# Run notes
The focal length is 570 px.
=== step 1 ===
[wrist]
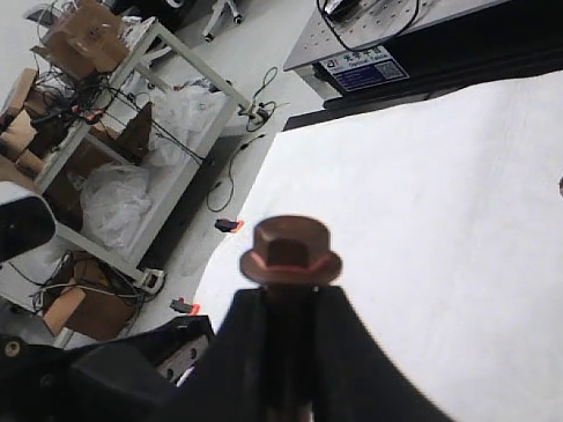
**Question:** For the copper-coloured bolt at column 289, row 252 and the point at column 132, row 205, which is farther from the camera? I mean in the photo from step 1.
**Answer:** The point at column 132, row 205, it's more distant.

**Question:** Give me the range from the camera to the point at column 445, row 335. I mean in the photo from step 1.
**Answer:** Roughly 47 cm from the viewpoint.

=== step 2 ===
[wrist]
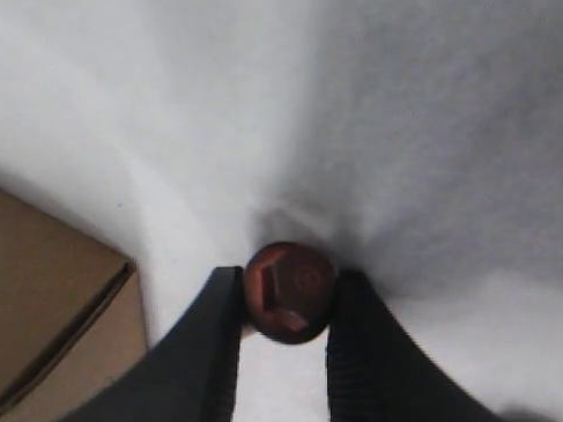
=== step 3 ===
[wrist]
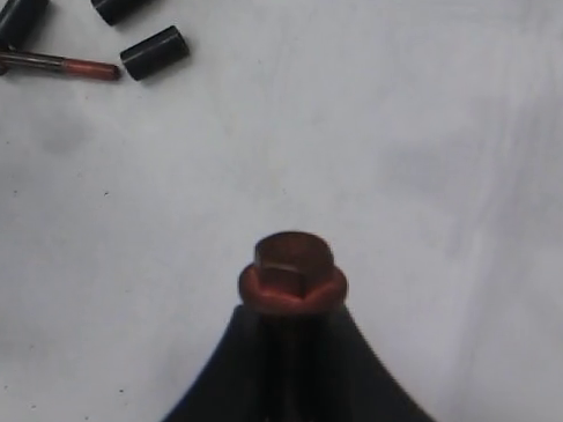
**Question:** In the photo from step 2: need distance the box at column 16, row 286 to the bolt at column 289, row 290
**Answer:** Best guess: 8 cm.

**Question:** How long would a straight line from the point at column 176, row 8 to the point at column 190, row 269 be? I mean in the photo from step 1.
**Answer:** About 228 cm.

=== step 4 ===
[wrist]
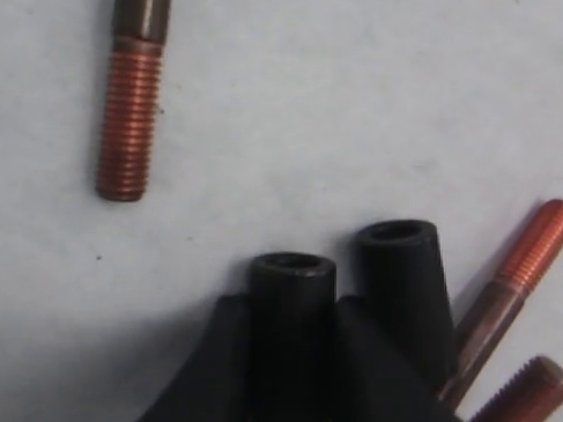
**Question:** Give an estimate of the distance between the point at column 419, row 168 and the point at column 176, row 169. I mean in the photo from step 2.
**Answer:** Close to 5 cm.

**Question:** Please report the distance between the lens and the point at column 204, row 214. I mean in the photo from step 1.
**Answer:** Close to 243 cm.

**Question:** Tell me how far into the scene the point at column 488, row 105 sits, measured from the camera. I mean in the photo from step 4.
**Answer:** Around 14 cm.

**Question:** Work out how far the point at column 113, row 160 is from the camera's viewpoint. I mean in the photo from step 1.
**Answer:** 259 cm or so.

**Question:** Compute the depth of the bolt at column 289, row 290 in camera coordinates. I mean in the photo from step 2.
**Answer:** Estimated at 11 cm.

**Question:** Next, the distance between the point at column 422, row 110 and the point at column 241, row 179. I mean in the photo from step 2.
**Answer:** Around 4 cm, point to point.

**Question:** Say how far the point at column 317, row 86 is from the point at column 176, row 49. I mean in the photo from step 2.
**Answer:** Roughly 3 cm in a straight line.

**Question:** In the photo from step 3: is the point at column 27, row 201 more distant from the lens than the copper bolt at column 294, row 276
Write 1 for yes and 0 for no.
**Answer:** 1

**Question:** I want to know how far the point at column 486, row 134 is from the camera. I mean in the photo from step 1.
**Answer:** It's 56 cm away.

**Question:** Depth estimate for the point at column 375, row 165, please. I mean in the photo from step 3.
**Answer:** 31 cm or so.

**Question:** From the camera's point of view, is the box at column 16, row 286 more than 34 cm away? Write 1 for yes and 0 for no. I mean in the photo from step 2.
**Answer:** 0

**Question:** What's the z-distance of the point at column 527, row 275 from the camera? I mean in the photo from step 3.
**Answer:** Its depth is about 30 cm.

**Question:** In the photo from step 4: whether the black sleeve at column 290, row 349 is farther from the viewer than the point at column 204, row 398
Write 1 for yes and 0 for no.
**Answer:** 1

